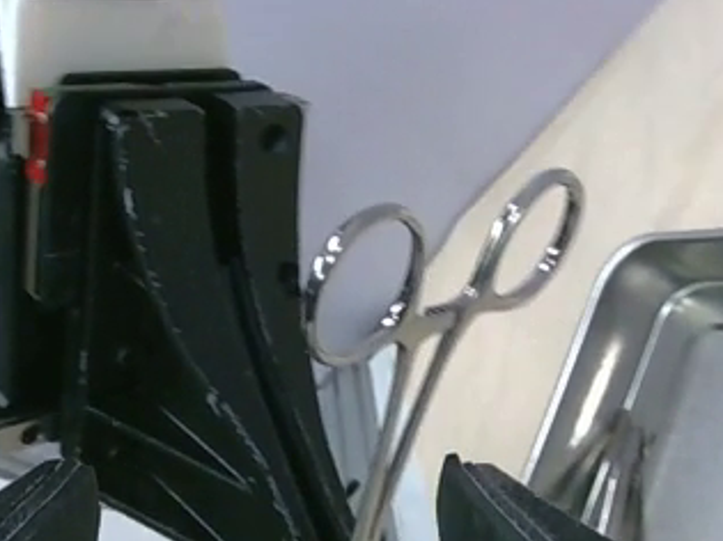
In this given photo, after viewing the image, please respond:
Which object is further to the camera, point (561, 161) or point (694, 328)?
point (561, 161)

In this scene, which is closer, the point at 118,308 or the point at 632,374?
the point at 118,308

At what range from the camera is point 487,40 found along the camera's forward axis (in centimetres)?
68.3

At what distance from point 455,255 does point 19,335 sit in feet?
1.849

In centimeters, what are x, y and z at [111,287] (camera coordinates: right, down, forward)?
(-5.6, 0.4, 20.0)

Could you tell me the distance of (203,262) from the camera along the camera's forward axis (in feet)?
0.646

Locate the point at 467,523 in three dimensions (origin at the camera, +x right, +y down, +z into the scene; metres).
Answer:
(0.015, 0.037, 0.130)

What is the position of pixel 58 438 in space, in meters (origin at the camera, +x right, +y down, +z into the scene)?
(-0.078, 0.043, 0.223)

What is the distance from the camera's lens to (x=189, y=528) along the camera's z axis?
20.8 centimetres

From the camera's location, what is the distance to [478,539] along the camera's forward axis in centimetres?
12.4

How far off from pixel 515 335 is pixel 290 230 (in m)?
0.441

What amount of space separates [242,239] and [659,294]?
1.244 feet

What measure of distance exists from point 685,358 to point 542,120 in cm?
27.8

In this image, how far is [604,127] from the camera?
663mm

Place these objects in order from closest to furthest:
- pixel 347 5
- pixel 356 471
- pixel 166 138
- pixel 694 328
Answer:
pixel 166 138, pixel 694 328, pixel 347 5, pixel 356 471

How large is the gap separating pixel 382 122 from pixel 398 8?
0.288ft

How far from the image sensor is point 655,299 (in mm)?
529

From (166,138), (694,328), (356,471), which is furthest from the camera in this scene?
(356,471)

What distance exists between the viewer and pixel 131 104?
7.43 inches

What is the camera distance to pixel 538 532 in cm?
10.5

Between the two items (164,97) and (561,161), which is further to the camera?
(561,161)

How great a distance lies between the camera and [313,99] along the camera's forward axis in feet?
2.277

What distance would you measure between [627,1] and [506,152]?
0.447ft
